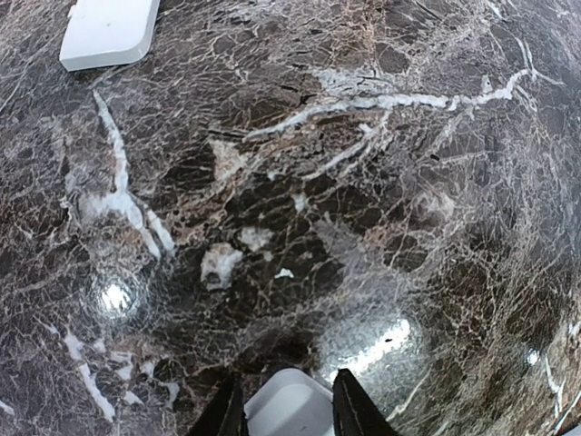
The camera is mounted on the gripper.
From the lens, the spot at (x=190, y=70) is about 4.2 in away.
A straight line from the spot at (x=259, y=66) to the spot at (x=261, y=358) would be 4.3 in long.
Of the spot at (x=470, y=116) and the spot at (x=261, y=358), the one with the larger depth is the spot at (x=470, y=116).
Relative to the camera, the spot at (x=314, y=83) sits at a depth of 4.4 in.
